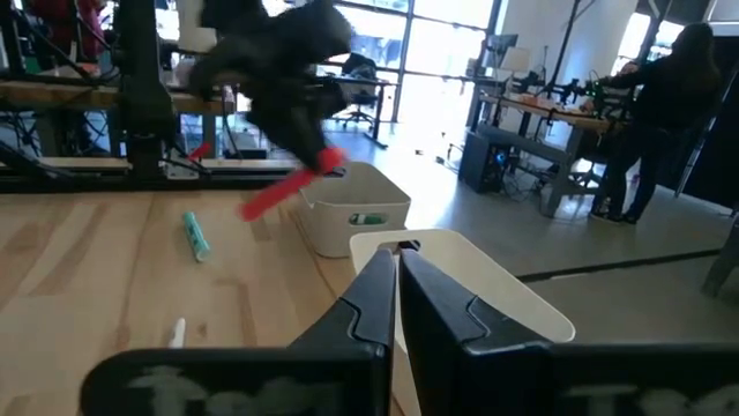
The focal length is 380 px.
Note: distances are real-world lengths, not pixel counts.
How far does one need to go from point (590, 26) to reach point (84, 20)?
176.30 inches

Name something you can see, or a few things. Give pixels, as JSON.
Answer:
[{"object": "clear bin", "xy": [359, 220]}]

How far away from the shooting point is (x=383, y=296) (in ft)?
0.248

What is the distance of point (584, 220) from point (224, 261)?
3381 mm

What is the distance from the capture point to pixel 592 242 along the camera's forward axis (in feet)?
9.021

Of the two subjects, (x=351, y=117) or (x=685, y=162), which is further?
(x=351, y=117)

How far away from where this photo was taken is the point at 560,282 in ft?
7.037

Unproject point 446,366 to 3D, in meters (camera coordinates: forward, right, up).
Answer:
(0.067, 0.014, -0.029)

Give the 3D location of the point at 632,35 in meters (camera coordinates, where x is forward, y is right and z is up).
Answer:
(3.972, 2.823, 1.813)

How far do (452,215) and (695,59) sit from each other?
200.7 centimetres

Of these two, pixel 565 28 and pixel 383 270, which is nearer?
pixel 383 270

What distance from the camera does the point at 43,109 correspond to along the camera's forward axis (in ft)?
4.466

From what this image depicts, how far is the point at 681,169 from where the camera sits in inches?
151.53

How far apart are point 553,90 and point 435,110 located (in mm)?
1759

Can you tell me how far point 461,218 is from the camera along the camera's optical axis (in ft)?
9.336

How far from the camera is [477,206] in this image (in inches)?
123.97

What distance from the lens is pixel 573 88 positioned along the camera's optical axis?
340.0 centimetres
